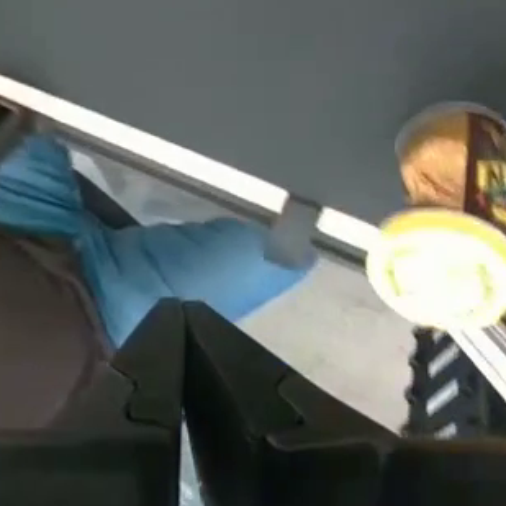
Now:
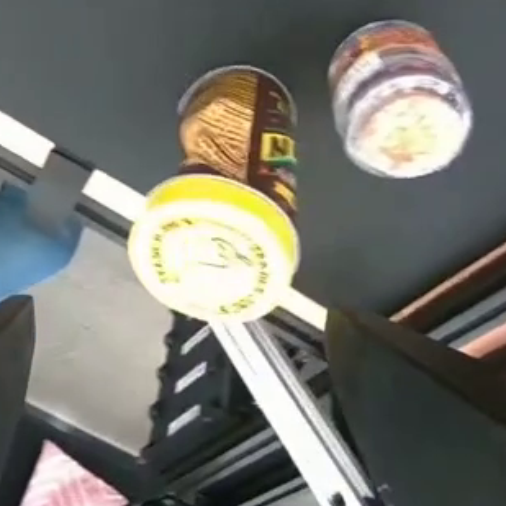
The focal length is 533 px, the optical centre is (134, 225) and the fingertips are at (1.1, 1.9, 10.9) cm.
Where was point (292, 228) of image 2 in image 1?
out of view
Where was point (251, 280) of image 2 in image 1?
[479, 294]
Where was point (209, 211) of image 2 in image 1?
[434, 238]
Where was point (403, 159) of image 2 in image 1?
out of view
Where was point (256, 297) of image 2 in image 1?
[486, 306]
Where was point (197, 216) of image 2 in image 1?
[424, 244]
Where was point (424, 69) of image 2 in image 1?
out of view
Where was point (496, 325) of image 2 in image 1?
out of view
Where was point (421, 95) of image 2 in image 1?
out of view
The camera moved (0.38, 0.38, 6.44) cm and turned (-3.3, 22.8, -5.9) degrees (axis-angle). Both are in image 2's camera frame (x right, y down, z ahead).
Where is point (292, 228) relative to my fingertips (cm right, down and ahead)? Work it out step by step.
Match in image 1: out of view, so can't triangulate
Depth: about 15.2 cm
Right of the camera = (x - centre x) * depth / focal length = (292 - 134) * 15.2 / 533 = 4.5 cm
Down from the camera = (y - centre y) * depth / focal length = (228 - 225) * 15.2 / 533 = 0.1 cm
Offset = (right, down, depth) - fingertips = (4.5, 0.1, 15.2) - (1.1, 1.9, 10.9) = (3.4, -1.8, 4.3) cm
Between the fingers? no
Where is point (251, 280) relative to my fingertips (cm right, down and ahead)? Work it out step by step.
Match in image 1: (479, 294)
Lens distortion: small, but the parallax is too slight for a reliable depth
Depth: about 15.4 cm
Right of the camera = (x - centre x) * depth / focal length = (251 - 134) * 15.4 / 533 = 3.4 cm
Down from the camera = (y - centre y) * depth / focal length = (280 - 225) * 15.4 / 533 = 1.6 cm
Offset = (right, down, depth) - fingertips = (3.4, 1.6, 15.4) - (1.1, 1.9, 10.9) = (2.3, -0.3, 4.5) cm
Between the fingers? no
